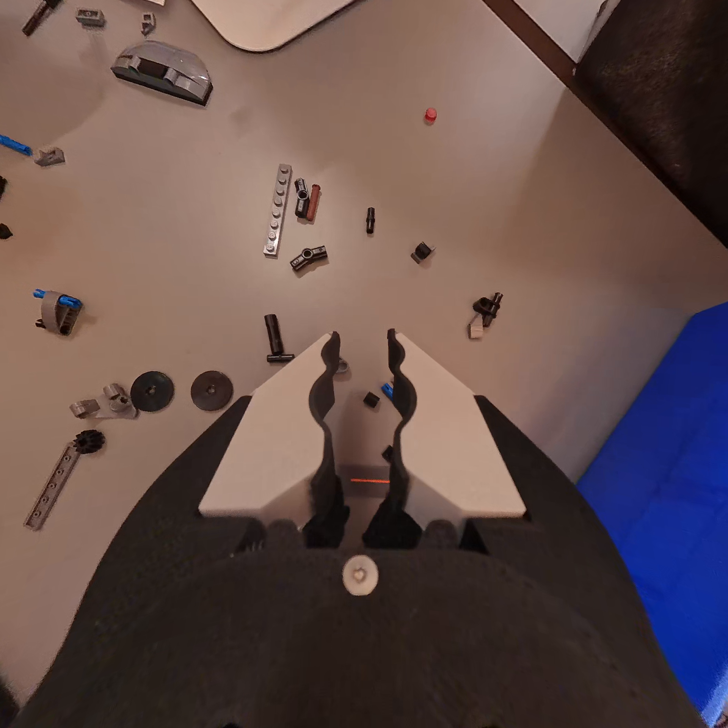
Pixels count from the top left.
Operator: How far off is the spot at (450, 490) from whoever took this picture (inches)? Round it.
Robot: 3in
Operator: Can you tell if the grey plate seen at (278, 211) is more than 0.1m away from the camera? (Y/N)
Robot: Y
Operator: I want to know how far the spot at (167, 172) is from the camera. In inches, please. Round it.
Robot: 8in
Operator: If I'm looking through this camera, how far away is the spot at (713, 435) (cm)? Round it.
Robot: 13cm
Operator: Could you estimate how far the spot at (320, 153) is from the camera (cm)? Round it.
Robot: 21cm
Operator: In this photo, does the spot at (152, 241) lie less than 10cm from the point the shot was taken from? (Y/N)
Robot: N
